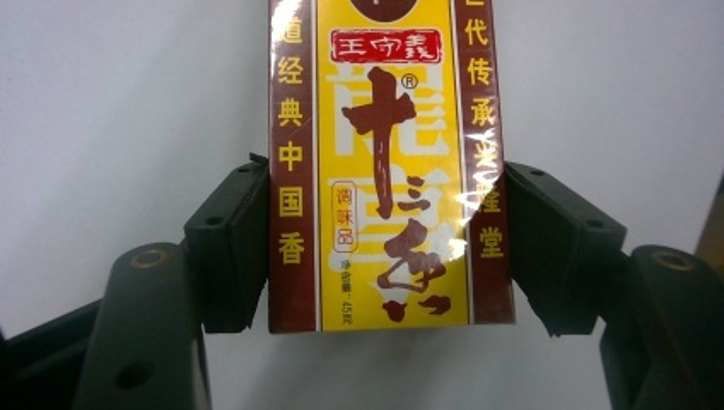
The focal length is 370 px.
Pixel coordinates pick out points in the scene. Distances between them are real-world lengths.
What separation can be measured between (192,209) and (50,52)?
0.069 metres

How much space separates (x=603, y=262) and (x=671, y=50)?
5.11 inches

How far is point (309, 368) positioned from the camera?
11.0 cm

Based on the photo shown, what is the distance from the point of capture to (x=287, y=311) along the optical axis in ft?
0.259

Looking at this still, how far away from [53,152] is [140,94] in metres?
0.031

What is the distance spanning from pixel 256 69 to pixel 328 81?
0.049 m

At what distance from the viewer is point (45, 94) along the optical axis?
4.53 inches

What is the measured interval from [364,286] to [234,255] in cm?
2.9

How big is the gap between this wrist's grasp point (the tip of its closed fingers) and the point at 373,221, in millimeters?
26

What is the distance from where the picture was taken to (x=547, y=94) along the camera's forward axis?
0.133 meters

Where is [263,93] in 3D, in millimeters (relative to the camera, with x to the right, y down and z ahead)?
(-32, -37, 122)

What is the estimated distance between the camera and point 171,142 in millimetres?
117

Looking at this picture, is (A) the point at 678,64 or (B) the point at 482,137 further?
(A) the point at 678,64

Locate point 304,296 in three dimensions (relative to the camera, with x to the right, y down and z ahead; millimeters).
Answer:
(-12, 20, 80)

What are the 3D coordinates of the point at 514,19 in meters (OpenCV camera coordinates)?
(0.057, -0.069, 0.137)

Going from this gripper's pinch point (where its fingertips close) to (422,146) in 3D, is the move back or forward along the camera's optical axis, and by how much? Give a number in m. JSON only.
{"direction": "back", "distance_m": 0.022}

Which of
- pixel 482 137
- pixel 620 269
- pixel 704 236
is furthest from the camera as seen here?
pixel 704 236

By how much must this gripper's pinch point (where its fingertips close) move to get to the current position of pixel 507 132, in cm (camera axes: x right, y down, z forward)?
(4.6, -2.1, 2.1)

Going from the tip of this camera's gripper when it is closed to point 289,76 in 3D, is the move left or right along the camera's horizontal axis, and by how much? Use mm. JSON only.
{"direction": "left", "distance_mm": 22}

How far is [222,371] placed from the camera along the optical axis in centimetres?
10.7

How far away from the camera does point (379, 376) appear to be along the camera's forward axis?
0.112 metres

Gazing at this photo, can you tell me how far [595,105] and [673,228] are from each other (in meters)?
0.052

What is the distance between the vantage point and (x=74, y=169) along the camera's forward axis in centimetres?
11.2

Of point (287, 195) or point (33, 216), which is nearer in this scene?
point (287, 195)

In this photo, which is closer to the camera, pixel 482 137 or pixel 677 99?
pixel 482 137

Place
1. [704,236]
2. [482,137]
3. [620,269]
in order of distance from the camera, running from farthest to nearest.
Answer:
[704,236], [482,137], [620,269]

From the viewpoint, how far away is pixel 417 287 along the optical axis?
8.1 cm
